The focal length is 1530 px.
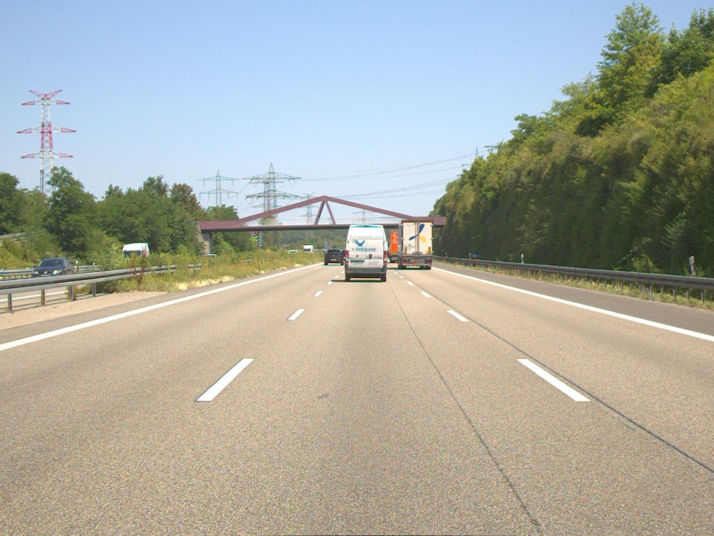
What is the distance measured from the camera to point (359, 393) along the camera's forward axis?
16.2m

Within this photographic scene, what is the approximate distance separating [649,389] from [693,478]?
6.62 metres

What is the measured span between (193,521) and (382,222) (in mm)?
63879

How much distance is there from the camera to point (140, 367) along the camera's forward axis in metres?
19.5

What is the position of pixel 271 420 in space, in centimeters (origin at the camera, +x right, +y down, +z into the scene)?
(-76, 136, 1372)

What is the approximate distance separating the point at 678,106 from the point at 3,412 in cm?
6332

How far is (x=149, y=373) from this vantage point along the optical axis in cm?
1878

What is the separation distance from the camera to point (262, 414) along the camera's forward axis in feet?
46.7

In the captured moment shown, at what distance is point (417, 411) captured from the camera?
14.5 metres

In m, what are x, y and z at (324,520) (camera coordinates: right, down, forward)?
(-0.18, 1.41, 8.63)

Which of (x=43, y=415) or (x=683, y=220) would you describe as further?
(x=683, y=220)

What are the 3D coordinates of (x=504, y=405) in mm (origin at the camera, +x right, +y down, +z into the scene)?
(1452, 1349, 15090)

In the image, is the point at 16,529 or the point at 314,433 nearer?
the point at 16,529

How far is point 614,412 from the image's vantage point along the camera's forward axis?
47.5 feet

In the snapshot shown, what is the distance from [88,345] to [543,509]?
51.2ft

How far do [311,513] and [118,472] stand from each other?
209 centimetres

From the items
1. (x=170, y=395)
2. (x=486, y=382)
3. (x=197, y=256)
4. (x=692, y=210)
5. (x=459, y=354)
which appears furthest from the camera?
(x=197, y=256)

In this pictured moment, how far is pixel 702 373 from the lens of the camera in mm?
19250

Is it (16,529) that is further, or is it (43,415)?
(43,415)

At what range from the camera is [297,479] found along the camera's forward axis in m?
10.2

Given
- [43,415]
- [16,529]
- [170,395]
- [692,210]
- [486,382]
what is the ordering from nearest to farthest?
[16,529]
[43,415]
[170,395]
[486,382]
[692,210]

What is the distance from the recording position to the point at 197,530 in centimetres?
835

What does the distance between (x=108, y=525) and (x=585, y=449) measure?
4.58 m
